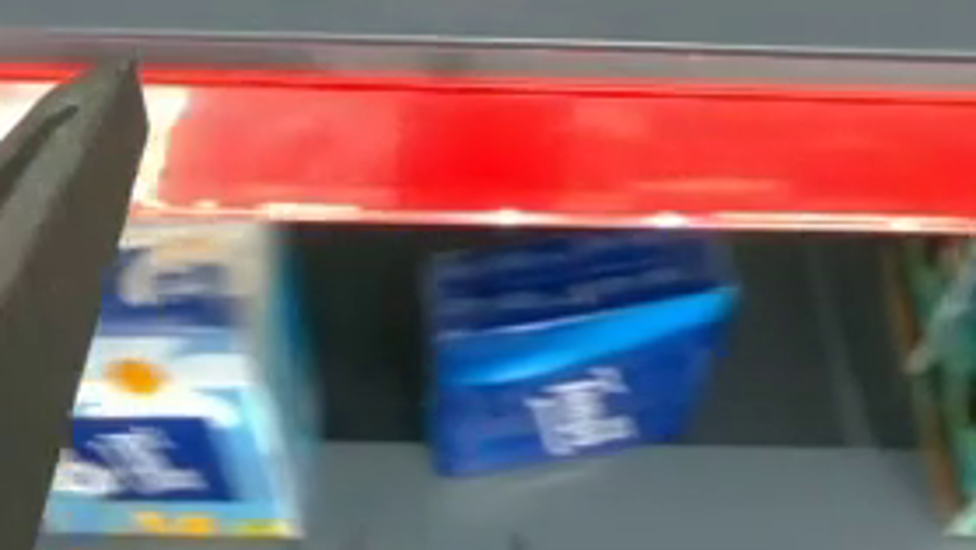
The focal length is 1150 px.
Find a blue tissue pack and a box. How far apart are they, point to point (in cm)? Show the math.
Blue tissue pack: pixel (582, 317), depth: about 51.5 cm
Box: pixel (194, 404), depth: about 48.4 cm
Offset across the image: about 17.0 cm
Depth offset = 51.5 - 48.4 = 3.1 cm
Straight-line distance = sqrt(offset across the image^2 + depth offset^2) = sqrt(17.0^2 + 3.1^2) = 17.3 cm
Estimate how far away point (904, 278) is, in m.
0.669
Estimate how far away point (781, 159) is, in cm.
28.4
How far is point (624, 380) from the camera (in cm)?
56.0
